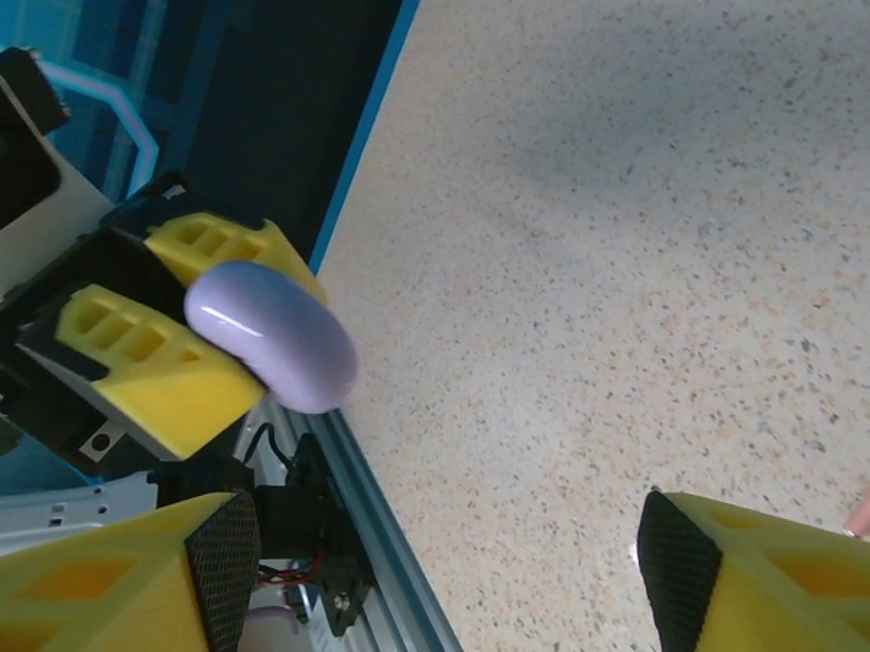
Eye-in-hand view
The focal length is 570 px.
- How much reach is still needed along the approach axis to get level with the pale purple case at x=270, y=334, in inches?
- 1.9 inches more.
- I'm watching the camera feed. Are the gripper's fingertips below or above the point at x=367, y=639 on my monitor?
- The gripper's fingertips appear above the point at x=367, y=639 in the photo.
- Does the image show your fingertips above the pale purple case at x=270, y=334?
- No.
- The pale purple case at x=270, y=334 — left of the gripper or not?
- Yes.
